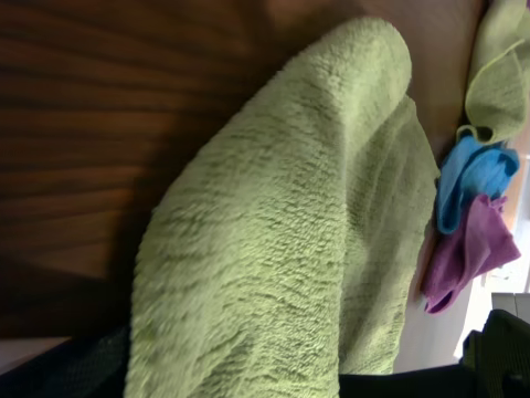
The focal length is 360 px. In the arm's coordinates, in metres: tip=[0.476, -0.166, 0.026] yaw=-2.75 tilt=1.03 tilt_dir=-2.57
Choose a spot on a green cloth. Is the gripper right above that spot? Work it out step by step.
Green cloth: at (284, 237)
Where the gripper would land: (206, 285)
Offset right in the image ≈ 0.020 m
Offset up in the image ≈ 0.014 m
Image right, in the arm's axes = (cos(yaw), sin(yaw)) = (cos(-2.75), sin(-2.75)) = (-0.924, -0.382)
Image up, in the arm's axes = (-sin(yaw), cos(yaw)) = (0.382, -0.924)
Move = offset right × image right + offset up × image up = 0.020 × (-0.924, -0.382) + 0.014 × (0.382, -0.924) = (-0.013, -0.021) m
New position = tip + move = (0.476, -0.166) + (-0.013, -0.021) = (0.463, -0.187) m
Distance to move = √((-0.013)² + (-0.021)²) = 0.025 m
Lined up (within 0.02 m)? 0.025 ≥ 0.02, so no
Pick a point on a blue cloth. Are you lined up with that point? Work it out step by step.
Blue cloth: at (480, 167)
Where the gripper would land: (206, 285)
Offset right in the image ≈ 0.408 m
Offset up in the image ≈ -0.032 m (as if seen from straight overhead; perspective puts the point's pixel above the landing spot)
Image right, in the arm's axes = (cos(yaw), sin(yaw)) = (cos(-2.75), sin(-2.75)) = (-0.924, -0.382)
Image up, in the arm's axes = (-sin(yaw), cos(yaw)) = (0.382, -0.924)
Move = offset right × image right + offset up × image up = 0.408 × (-0.924, -0.382) + (-0.032) × (0.382, -0.924) = (-0.389, -0.126) m
New position = tip + move = (0.476, -0.166) + (-0.389, -0.126) = (0.087, -0.292) m
Distance to move = √((-0.389)² + (-0.126)²) = 0.409 m
Lined up (within 0.02 m)? 0.409 ≥ 0.02, so no
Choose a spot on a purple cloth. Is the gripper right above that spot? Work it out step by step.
Purple cloth: at (473, 250)
Where the gripper would land: (206, 285)
Offset right in the image ≈ 0.363 m
Offset up in the image ≈ -0.123 m (as if seen from straight overhead; perspective puts the point's pixel above the landing spot)
Image right, in the arm's axes = (cos(yaw), sin(yaw)) = (cos(-2.75), sin(-2.75)) = (-0.924, -0.382)
Image up, in the arm's axes = (-sin(yaw), cos(yaw)) = (0.382, -0.924)
Move = offset right × image right + offset up × image up = 0.363 × (-0.924, -0.382) + (-0.123) × (0.382, -0.924) = (-0.382, -0.025) m
New position = tip + move = (0.476, -0.166) + (-0.382, -0.025) = (0.094, -0.191) m
Distance to move = √((-0.382)² + (-0.025)²) = 0.383 m
Lined up (within 0.02 m)? 0.383 ≥ 0.02, so no
